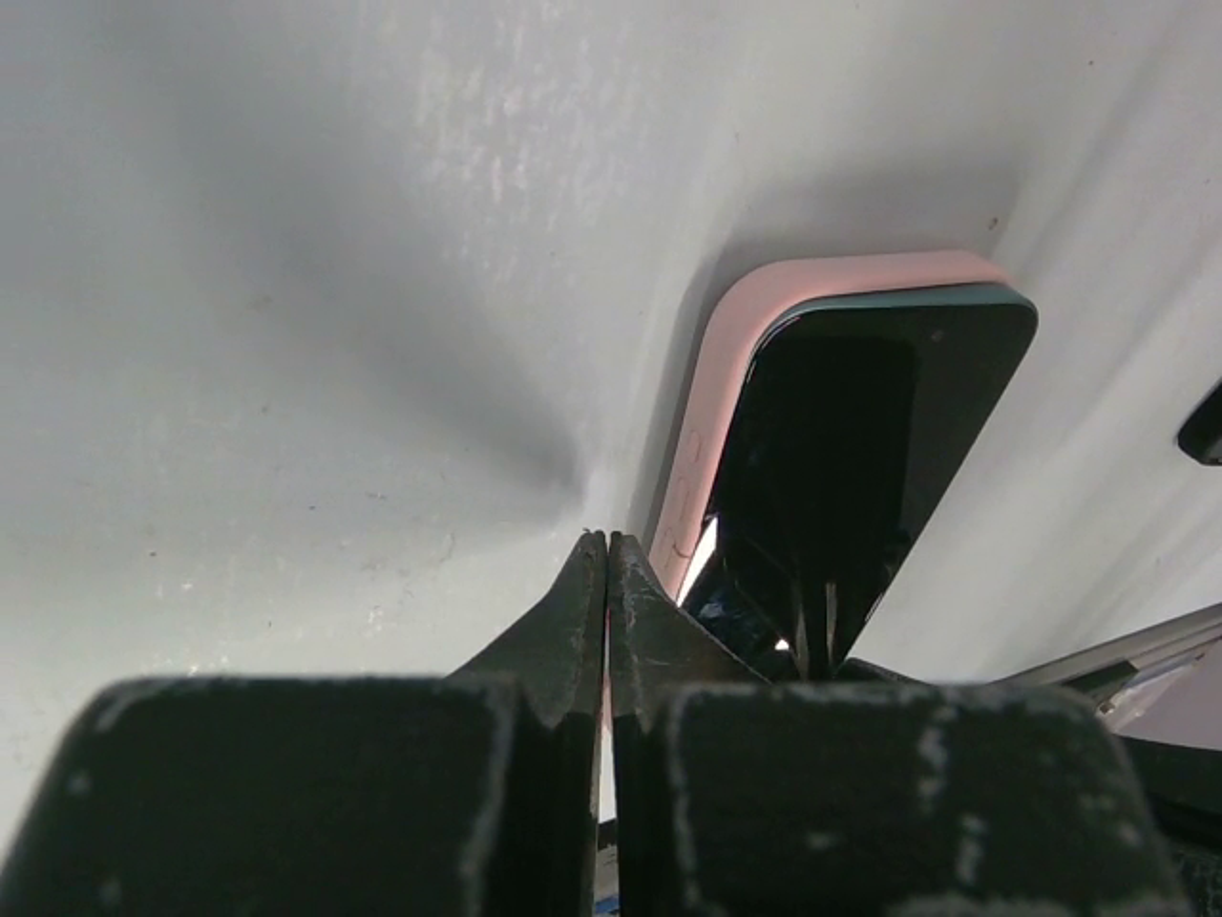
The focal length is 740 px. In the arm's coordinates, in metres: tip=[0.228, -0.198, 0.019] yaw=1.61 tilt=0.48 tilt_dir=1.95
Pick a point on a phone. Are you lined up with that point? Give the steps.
Phone: pixel (860, 459)
Going straight down, the gripper lands at: (588, 514)
Offset right in the picture: about 0.059 m
Offset up in the picture: about 0.003 m
Picture right, in the arm's axes = (cos(yaw), sin(yaw)) = (cos(1.61), sin(1.61)) = (-0.039, 0.999)
Picture up, in the arm's axes = (-sin(yaw), cos(yaw)) = (-0.999, -0.039)
Move = offset right * picture right + offset up * picture up = 0.059 * (-0.039, 0.999) + 0.003 * (-0.999, -0.039) = (-0.005, 0.059) m
Target = tip + move = (0.228, -0.198) + (-0.005, 0.059) = (0.223, -0.139) m
Distance to move = sqrt((-0.005)^2 + 0.059^2) = 0.059 m
Lined up (within 0.02 m)? 0.059 >= 0.02, so no
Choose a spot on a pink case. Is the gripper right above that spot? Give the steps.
Pink case: pixel (716, 383)
Going straight down, the gripper lands at: (588, 514)
Offset right in the picture: about 0.020 m
Offset up in the picture: about 0.035 m
Picture right, in the arm's axes = (cos(yaw), sin(yaw)) = (cos(1.61), sin(1.61)) = (-0.039, 0.999)
Picture up, in the arm's axes = (-sin(yaw), cos(yaw)) = (-0.999, -0.039)
Move = offset right * picture right + offset up * picture up = 0.020 * (-0.039, 0.999) + 0.035 * (-0.999, -0.039) = (-0.036, 0.019) m
Target = tip + move = (0.228, -0.198) + (-0.036, 0.019) = (0.192, -0.179) m
Distance to move = sqrt((-0.036)^2 + 0.019^2) = 0.041 m
Lined up (within 0.02 m)? 0.041 >= 0.02, so no
